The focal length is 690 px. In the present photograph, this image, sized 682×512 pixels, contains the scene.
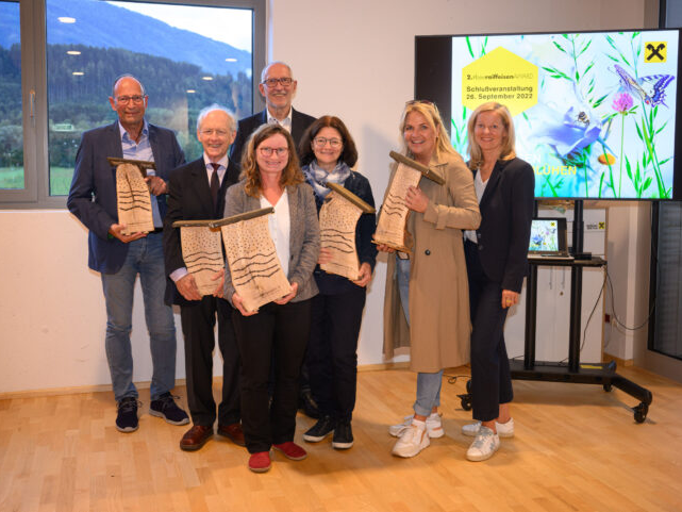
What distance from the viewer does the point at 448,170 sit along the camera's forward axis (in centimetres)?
296

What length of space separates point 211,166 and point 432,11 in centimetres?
220

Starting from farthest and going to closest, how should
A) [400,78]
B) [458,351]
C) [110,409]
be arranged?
1. [400,78]
2. [110,409]
3. [458,351]

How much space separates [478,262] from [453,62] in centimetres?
144

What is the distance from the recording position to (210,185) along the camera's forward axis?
3032 mm

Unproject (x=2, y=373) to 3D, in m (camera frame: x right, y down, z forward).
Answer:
(-1.90, 0.66, 3.86)

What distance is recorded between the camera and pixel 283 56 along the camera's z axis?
423 centimetres

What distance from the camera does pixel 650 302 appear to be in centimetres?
452

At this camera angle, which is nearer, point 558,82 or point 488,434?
point 488,434

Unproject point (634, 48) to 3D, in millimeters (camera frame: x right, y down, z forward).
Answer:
(1602, -1132, 3803)

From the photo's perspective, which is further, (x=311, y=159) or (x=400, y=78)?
(x=400, y=78)

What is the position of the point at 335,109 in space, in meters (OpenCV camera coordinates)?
(-0.03, -0.93, 4.38)

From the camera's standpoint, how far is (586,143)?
3.87 meters

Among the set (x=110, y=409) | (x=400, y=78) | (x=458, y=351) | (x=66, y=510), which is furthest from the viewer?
(x=400, y=78)

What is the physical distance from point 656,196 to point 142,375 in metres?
3.12

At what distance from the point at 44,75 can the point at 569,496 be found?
3528 millimetres

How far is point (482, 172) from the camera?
3.08m

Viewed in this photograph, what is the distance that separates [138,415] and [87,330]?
27.2 inches

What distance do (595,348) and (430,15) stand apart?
2.38 meters

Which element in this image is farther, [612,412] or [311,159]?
[612,412]

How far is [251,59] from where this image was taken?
14.5 feet

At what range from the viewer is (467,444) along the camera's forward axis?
10.7 ft

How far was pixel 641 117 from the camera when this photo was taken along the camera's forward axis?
3.82 metres
